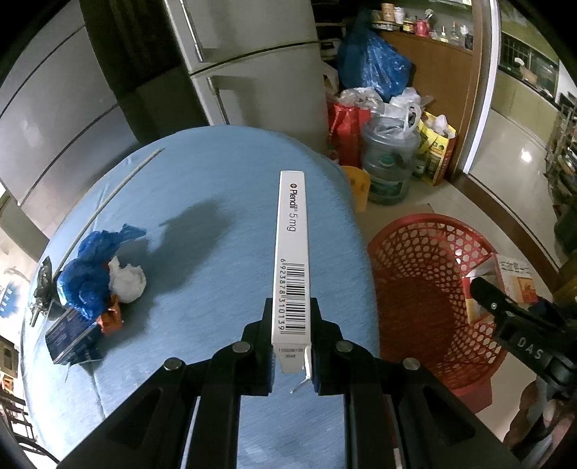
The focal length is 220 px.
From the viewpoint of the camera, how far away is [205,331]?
7.19 inches

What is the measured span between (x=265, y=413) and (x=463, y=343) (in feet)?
1.001

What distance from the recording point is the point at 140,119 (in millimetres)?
934

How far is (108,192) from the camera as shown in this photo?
1.315 ft

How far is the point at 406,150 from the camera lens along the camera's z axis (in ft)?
2.449

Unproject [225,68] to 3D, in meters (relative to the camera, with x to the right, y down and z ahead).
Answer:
(-0.204, -0.592, 0.542)

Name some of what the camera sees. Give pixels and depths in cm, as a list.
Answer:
- blue tabletop (202, 187): 30.4 cm

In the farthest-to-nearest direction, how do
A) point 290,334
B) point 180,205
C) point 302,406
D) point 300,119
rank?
point 300,119, point 180,205, point 302,406, point 290,334

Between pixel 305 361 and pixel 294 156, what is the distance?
0.932 feet

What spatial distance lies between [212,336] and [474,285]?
0.744ft

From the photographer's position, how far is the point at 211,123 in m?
0.692

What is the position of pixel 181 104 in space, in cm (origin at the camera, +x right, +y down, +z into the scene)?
(-63.9, -85.6, 102.3)

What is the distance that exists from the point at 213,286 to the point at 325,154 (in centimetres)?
101.6

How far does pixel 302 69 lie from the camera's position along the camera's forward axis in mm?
665

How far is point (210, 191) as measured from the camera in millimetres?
294

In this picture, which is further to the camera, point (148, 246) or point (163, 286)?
point (148, 246)

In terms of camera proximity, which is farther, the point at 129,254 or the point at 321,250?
the point at 129,254

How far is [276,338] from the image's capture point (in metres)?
0.076
